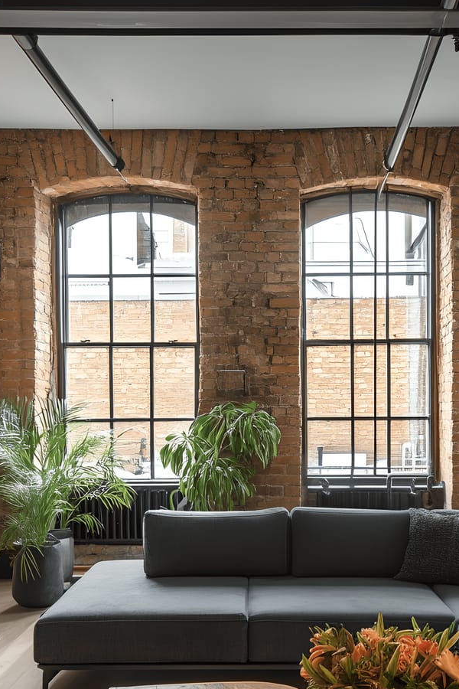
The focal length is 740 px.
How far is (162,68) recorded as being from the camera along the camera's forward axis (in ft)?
16.4

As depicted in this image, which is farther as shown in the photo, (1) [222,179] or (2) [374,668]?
(1) [222,179]

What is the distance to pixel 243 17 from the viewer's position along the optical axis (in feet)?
11.8

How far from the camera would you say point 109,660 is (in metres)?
3.27

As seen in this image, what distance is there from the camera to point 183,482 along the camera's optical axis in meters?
5.68

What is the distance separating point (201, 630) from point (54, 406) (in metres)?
3.19

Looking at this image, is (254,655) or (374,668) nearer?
(374,668)

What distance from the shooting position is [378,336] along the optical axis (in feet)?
20.7

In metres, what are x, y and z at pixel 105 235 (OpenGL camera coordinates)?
(-1.06, 0.92, -6.61)

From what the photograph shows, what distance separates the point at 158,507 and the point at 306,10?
13.4 feet

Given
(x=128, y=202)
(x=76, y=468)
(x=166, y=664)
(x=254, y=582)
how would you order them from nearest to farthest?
(x=166, y=664) < (x=254, y=582) < (x=76, y=468) < (x=128, y=202)

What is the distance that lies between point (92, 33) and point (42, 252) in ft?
9.47

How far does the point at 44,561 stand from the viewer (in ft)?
17.0

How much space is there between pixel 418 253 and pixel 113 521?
3.42 m

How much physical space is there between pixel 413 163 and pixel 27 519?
3.99 metres

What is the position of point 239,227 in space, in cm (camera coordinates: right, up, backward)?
(8, 92, -613)

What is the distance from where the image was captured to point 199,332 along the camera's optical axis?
6.24m

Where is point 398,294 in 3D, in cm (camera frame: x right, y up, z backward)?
(144, 42, -635)

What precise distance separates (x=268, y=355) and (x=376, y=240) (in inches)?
55.1

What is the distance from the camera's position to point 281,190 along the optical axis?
20.1 feet

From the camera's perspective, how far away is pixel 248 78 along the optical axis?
5151mm

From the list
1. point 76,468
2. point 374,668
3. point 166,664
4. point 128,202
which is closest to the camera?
point 374,668

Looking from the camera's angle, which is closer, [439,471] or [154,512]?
[154,512]
